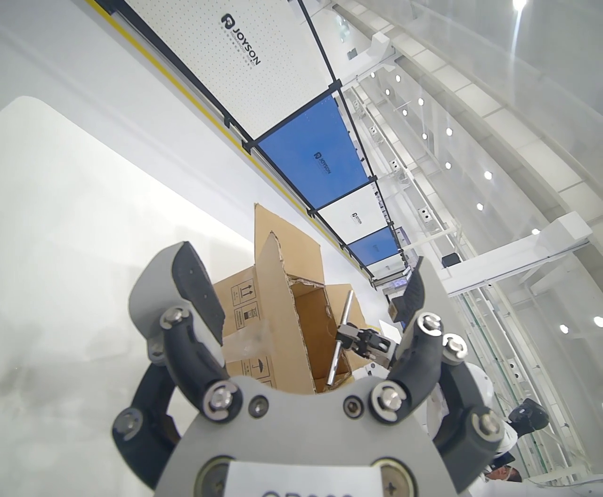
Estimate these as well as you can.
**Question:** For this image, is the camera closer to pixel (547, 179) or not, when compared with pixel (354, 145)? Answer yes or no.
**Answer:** No.

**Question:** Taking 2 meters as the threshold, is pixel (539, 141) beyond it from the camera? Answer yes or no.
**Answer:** Yes.

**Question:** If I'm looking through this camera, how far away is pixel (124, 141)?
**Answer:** Approximately 1.16 meters.

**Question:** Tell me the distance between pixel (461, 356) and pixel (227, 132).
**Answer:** Approximately 2.63 meters.

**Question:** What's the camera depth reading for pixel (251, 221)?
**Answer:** Approximately 2.02 meters.

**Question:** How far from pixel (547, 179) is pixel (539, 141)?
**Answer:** Approximately 0.83 meters.

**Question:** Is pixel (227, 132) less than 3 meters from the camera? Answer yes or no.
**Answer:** Yes.

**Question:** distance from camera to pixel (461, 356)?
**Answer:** Approximately 0.08 meters.

